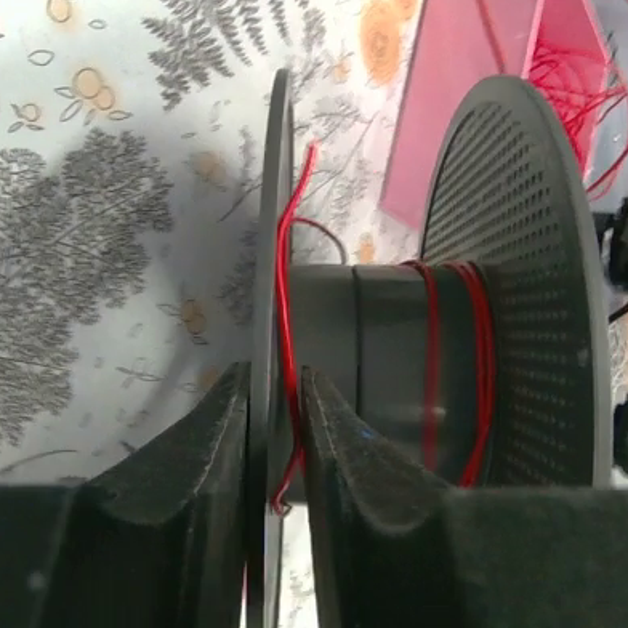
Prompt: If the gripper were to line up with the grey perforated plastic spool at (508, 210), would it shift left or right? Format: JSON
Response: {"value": "right"}

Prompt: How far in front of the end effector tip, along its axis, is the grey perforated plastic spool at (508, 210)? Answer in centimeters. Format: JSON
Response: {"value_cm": 5}

